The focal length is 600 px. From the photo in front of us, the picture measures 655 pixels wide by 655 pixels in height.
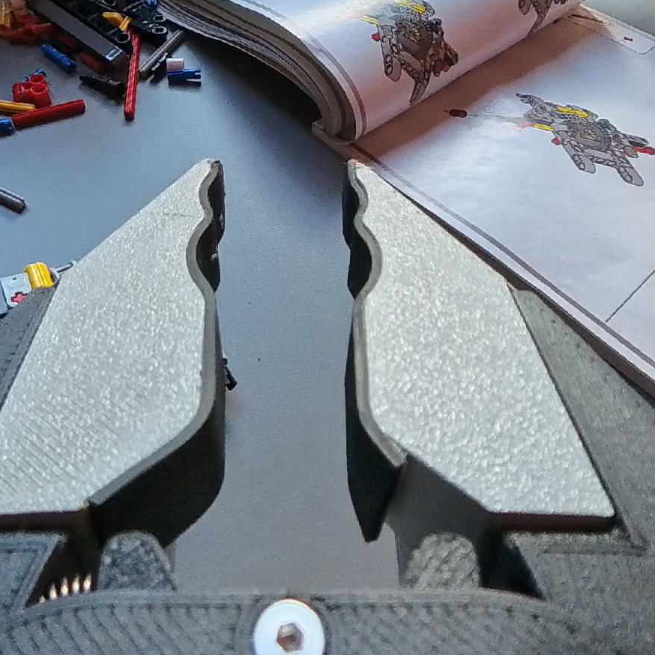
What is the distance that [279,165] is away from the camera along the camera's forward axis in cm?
24.5

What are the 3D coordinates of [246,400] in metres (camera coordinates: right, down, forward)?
(-0.026, 0.020, 0.191)

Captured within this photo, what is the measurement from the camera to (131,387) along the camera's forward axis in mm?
78

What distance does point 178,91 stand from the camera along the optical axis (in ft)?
0.87

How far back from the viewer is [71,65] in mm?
262

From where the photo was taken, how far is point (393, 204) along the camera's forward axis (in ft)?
0.38

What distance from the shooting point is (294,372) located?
197mm

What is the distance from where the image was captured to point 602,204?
9.54 inches

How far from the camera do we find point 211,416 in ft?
0.25

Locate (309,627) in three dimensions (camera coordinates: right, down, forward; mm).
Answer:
(-2, 25, 57)

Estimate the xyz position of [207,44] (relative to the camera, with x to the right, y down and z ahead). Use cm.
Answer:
(-6.3, -14.6, 28.6)

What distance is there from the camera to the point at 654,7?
1.115ft
